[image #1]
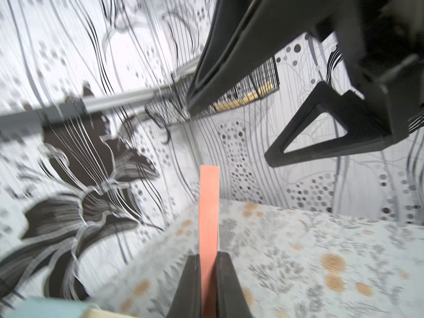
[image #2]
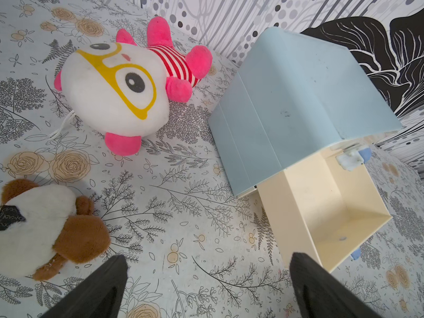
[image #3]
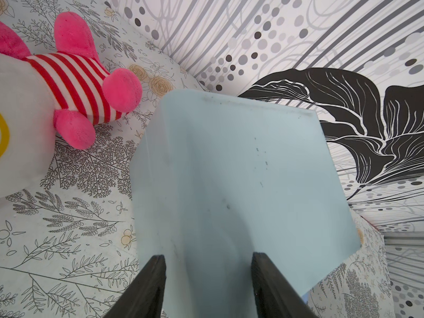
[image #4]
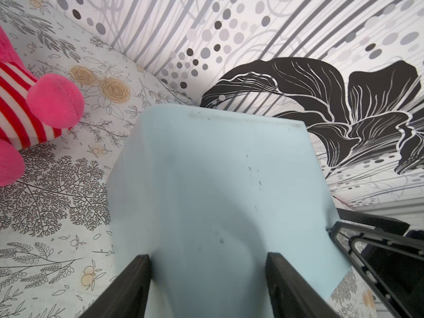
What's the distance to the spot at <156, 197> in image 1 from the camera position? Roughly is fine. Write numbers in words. Twenty-four inches.
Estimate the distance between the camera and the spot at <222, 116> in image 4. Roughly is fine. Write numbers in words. Five inches.
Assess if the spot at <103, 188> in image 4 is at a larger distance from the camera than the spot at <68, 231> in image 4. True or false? True.
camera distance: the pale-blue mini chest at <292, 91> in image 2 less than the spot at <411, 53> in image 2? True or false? True.
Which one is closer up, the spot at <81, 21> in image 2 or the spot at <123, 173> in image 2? The spot at <123, 173> in image 2.
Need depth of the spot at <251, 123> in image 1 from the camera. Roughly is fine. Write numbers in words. Twenty-three inches.
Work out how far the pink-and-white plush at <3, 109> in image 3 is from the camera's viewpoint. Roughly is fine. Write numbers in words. Five inches.
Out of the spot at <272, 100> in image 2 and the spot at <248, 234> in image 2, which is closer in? The spot at <272, 100> in image 2.
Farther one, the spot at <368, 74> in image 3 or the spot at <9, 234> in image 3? The spot at <368, 74> in image 3.
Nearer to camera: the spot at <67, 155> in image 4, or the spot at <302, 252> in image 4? The spot at <302, 252> in image 4.
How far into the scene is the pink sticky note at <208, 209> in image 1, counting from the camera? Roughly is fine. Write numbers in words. Four inches.
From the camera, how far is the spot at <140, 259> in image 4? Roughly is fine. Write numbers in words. Three inches.
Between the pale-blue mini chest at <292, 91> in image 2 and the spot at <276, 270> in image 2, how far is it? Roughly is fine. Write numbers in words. Nine inches.
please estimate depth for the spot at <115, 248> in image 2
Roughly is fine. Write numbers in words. Eight inches.
